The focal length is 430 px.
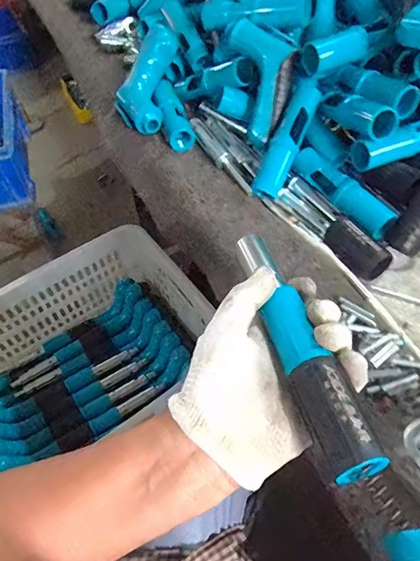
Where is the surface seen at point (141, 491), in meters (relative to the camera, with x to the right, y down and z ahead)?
(-0.039, 0.119, 0.243)

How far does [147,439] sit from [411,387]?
0.20 metres

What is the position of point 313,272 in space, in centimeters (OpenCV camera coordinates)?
(9.2, -0.7, 38.2)

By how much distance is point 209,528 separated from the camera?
0.43 m

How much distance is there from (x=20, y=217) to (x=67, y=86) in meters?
0.41

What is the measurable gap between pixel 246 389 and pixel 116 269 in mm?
699

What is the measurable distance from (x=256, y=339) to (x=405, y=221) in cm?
22.0

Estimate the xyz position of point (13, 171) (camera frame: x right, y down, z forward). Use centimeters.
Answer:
(-36.2, -20.0, 79.1)

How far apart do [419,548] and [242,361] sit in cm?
11.9

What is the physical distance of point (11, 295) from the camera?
0.78m

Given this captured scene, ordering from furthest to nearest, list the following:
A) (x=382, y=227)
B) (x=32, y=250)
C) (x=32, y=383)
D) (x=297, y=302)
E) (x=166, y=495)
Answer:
(x=32, y=250) → (x=32, y=383) → (x=382, y=227) → (x=297, y=302) → (x=166, y=495)

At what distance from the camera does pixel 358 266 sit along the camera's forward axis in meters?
0.39

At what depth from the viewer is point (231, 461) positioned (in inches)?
8.99

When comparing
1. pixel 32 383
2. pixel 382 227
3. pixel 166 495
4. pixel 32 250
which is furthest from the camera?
pixel 32 250

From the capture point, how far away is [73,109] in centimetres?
127.4

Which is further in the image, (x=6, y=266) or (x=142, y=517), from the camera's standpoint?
(x=6, y=266)

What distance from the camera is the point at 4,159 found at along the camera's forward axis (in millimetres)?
765

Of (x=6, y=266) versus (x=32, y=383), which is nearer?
(x=32, y=383)

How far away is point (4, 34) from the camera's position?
139.5cm

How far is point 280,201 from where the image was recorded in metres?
0.45

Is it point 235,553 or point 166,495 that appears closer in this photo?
point 166,495

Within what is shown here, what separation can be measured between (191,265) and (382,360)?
193 millimetres

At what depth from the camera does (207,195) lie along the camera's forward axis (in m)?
0.45
